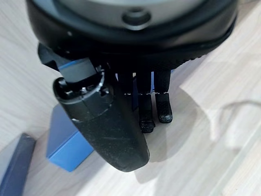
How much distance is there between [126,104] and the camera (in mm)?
72

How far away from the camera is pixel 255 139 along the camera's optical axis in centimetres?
9.7

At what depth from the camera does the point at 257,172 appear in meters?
0.085

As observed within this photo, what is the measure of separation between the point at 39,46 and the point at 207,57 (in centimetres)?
23.0

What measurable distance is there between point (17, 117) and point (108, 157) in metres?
0.315

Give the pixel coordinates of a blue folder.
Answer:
[67, 142]

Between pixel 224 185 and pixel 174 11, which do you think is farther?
pixel 224 185

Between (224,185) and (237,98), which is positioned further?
(237,98)

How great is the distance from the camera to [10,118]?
274 mm

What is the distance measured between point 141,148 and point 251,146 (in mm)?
89

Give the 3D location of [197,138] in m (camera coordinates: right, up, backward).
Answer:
(0.067, -0.036, -0.121)

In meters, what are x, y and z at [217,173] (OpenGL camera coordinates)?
(0.069, -0.056, -0.096)

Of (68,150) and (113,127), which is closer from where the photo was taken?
(113,127)

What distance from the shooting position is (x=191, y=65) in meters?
0.210

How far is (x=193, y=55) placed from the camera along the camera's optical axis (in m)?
0.060

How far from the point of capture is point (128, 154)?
7.9 cm

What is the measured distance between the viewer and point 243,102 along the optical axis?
0.393ft

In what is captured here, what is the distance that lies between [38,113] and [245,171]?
14.58 inches
